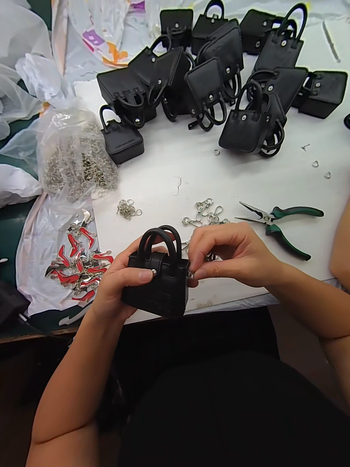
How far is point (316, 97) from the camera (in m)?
0.314
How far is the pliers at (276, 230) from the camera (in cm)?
30.9
